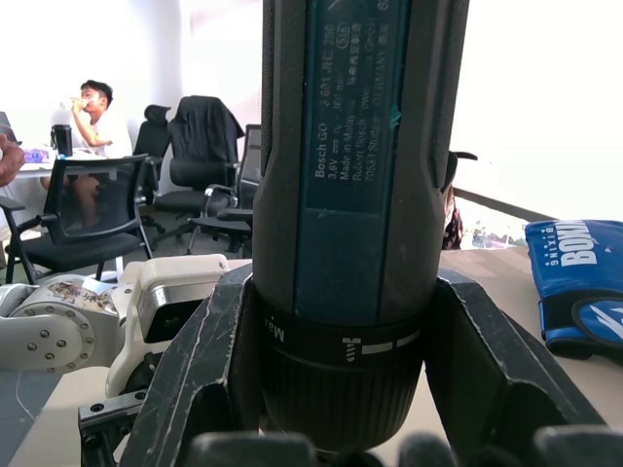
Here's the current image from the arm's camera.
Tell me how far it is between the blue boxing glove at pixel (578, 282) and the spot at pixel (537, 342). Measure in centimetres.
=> 53 cm
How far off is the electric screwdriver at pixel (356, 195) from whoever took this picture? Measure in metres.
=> 0.06 m
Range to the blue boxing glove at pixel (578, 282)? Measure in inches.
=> 19 in
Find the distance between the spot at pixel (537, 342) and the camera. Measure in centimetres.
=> 6 cm
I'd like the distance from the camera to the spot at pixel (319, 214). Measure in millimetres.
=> 64 mm
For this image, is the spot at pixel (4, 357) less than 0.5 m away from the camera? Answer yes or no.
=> Yes
